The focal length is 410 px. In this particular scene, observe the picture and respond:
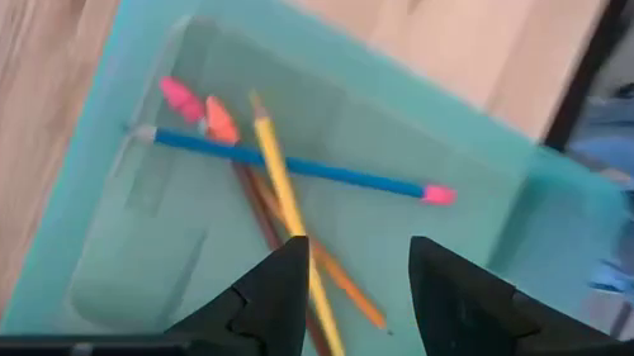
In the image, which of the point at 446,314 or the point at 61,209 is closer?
the point at 446,314

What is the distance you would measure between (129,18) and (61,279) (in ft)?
0.445

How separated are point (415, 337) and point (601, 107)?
8.01 inches

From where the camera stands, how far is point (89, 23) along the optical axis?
0.193 m

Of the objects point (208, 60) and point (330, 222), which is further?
point (330, 222)

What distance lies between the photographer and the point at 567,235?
0.228 meters

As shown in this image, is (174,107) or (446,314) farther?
(174,107)

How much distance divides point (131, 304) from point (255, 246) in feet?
0.239

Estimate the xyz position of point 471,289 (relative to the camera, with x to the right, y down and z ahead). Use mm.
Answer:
(28, 20, 73)

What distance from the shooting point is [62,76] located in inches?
7.66

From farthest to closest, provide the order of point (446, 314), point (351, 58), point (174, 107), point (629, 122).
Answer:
point (629, 122) > point (351, 58) > point (174, 107) > point (446, 314)

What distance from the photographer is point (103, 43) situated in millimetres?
196

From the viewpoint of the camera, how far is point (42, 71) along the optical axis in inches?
7.57

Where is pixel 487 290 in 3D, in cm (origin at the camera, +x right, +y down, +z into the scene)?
(3.1, 2.0, 7.3)

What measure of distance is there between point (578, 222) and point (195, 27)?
230mm

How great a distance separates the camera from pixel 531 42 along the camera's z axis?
9.95 inches

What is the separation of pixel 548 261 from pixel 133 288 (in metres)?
0.234

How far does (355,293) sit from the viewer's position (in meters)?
0.252

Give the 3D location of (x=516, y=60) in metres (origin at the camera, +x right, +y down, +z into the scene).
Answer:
(0.125, -0.074, 0.253)

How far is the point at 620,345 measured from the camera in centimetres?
4.0

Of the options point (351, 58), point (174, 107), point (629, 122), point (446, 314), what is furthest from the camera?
point (629, 122)

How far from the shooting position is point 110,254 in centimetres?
21.5

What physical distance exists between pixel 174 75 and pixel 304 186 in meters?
0.089
